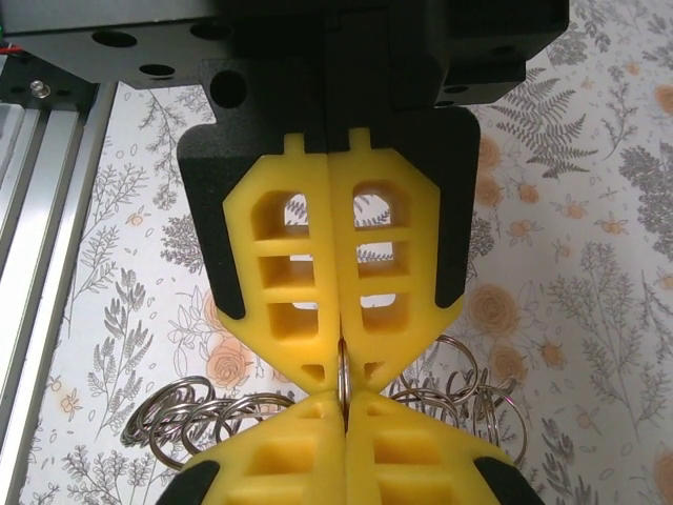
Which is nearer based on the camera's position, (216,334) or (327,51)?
(327,51)

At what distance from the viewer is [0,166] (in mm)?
312

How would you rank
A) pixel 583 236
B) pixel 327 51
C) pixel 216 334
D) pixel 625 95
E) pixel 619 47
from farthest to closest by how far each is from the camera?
1. pixel 619 47
2. pixel 625 95
3. pixel 583 236
4. pixel 216 334
5. pixel 327 51

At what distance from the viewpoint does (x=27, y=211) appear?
0.992 feet

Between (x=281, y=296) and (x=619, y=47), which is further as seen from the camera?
(x=619, y=47)

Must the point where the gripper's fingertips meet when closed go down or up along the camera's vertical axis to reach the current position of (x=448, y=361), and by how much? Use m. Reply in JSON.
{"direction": "down", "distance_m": 0.043}

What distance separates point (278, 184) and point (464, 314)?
0.267 metres

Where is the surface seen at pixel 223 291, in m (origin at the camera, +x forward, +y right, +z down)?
(0.083, -0.024, 0.008)

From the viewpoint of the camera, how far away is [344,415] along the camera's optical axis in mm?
84

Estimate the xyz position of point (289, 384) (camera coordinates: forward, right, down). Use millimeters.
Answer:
(278, -34, 89)

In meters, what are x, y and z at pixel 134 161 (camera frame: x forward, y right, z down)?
(0.327, -0.165, -0.073)

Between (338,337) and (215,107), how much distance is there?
0.166 feet

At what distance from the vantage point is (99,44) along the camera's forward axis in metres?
0.068

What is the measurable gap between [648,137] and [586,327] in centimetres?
22.3

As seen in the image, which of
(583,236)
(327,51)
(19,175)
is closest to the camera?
(327,51)

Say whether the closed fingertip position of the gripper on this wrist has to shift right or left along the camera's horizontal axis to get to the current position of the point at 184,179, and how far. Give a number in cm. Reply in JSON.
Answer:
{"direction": "left", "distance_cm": 2.9}

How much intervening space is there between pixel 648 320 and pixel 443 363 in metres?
0.179

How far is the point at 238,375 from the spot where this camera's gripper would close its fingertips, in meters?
0.202

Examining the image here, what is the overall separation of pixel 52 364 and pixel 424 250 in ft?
0.939

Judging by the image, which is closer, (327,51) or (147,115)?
(327,51)

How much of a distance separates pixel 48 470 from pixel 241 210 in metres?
0.268

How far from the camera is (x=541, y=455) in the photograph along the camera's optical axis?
0.279 m

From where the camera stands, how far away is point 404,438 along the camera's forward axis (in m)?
0.071

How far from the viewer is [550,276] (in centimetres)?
33.2

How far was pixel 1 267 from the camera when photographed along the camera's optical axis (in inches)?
11.24

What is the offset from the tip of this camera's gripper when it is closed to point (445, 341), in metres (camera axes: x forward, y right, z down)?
(0.194, 0.073, 0.027)

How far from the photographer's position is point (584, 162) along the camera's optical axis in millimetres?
381
